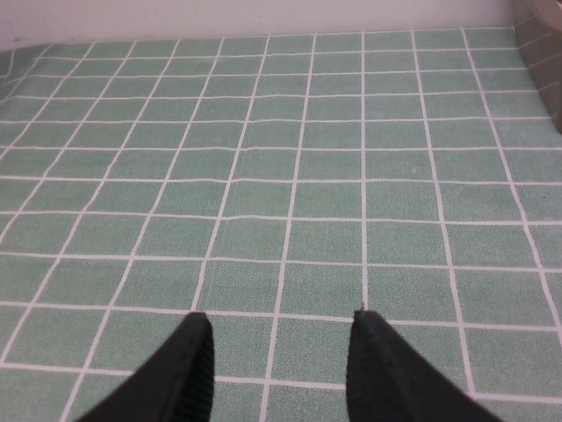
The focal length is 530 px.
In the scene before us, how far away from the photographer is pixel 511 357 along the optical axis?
0.868 ft

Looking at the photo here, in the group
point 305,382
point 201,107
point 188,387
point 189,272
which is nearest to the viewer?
point 188,387

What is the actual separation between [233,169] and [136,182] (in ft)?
0.24

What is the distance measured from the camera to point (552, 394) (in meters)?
0.25

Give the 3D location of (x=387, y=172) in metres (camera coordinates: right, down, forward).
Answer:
(0.076, -0.028, 0.378)

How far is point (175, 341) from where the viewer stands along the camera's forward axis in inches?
3.82

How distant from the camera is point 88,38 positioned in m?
0.59

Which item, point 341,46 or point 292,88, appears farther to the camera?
point 341,46

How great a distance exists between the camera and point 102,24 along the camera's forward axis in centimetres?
57.4

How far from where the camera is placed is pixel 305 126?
16.94 inches

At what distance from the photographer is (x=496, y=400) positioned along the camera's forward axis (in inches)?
9.78

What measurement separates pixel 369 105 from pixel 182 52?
0.21 metres

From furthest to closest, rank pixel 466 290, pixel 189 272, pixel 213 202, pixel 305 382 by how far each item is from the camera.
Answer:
pixel 213 202 > pixel 189 272 > pixel 466 290 > pixel 305 382

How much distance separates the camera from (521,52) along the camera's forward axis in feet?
1.57

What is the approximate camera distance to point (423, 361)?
0.308 feet

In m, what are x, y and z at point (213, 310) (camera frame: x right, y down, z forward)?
(-0.038, 0.056, 0.297)

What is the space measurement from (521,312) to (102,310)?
23.1 cm

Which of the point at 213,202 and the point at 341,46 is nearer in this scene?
the point at 213,202

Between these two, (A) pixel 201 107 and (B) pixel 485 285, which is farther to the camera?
(A) pixel 201 107

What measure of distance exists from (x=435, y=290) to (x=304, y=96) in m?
0.23

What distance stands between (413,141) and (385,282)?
5.60 inches

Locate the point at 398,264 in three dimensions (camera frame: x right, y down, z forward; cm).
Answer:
(6.9, 3.1, 31.4)

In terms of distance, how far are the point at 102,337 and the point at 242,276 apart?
8.5cm
